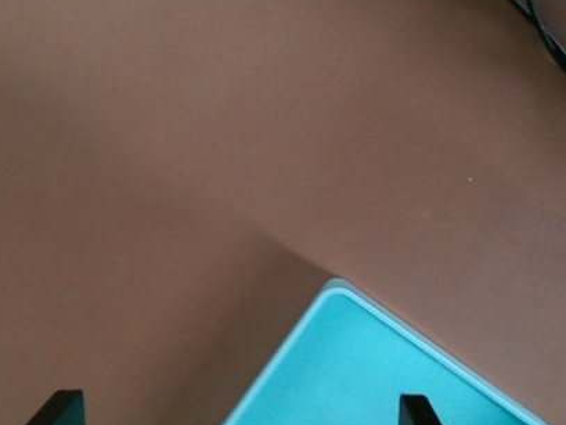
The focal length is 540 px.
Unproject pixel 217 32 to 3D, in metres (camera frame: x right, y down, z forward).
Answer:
(-0.054, -0.149, 0.443)

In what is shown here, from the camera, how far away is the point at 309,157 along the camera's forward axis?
44.4 cm

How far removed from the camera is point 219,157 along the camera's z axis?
17.68 inches

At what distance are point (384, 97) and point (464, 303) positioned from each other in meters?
0.18

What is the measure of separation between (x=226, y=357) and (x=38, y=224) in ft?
0.66

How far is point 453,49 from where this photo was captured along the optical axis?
1.411 feet

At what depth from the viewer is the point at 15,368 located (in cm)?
47.3

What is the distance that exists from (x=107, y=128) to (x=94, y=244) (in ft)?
0.33

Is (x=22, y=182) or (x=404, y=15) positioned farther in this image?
(x=22, y=182)

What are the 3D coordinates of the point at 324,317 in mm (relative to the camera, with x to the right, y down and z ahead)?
(35, 89, 455)

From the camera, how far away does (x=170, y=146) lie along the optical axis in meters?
0.45

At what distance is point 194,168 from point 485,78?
0.815 ft

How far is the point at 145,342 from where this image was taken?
46.3 cm

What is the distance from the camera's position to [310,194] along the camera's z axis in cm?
44.6

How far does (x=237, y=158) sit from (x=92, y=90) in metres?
0.14

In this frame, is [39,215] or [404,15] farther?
[39,215]

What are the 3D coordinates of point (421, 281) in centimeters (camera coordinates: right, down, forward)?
(11.4, 5.7, 44.3)

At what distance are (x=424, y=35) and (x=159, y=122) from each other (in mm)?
229

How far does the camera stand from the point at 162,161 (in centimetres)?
45.3

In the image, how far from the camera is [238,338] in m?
0.46
